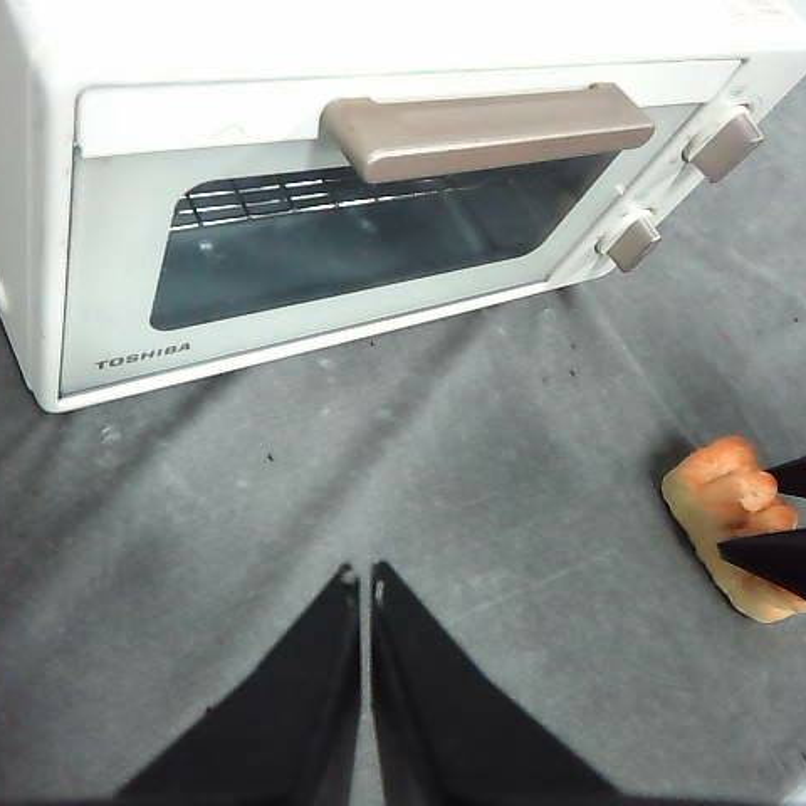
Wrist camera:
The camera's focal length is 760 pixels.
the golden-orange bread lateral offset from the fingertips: right by 20 cm
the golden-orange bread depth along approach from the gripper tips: 27 cm
